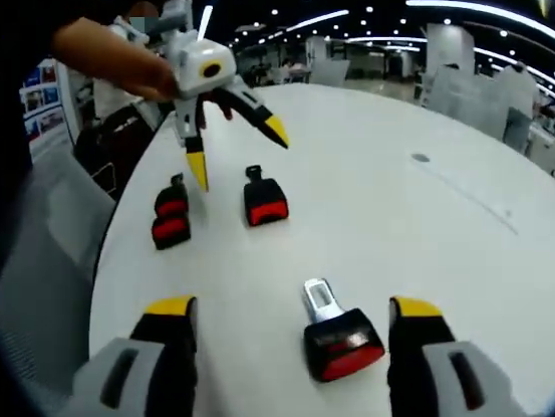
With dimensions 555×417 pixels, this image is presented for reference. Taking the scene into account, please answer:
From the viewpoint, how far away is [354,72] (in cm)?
452.9

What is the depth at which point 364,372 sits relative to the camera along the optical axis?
0.374 feet

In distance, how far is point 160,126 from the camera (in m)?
0.996

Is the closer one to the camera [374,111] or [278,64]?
[374,111]

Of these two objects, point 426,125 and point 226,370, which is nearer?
point 226,370

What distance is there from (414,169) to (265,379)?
1.264ft

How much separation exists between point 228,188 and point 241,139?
0.770 feet

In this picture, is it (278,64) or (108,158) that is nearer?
(108,158)

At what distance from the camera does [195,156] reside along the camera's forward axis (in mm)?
242

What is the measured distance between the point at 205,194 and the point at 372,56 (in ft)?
19.836

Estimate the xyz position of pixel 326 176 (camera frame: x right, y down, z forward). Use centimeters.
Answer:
(7.9, -5.1, 33.1)

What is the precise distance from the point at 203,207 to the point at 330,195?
18.7 cm

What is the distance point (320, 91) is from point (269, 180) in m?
1.022

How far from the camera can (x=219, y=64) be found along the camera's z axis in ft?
0.659

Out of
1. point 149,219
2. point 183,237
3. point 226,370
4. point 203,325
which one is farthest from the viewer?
point 149,219

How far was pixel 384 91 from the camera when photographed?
13.263 ft

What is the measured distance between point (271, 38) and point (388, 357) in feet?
21.294

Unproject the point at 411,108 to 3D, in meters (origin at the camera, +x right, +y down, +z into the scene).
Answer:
(0.600, -0.452, 0.732)

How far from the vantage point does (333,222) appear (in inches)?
9.73

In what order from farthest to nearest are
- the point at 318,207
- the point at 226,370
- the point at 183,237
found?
1. the point at 318,207
2. the point at 183,237
3. the point at 226,370

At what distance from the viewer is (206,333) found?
157 millimetres

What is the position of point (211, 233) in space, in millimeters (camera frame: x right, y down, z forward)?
(-84, 32, 258)

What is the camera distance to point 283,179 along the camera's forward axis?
1.106ft
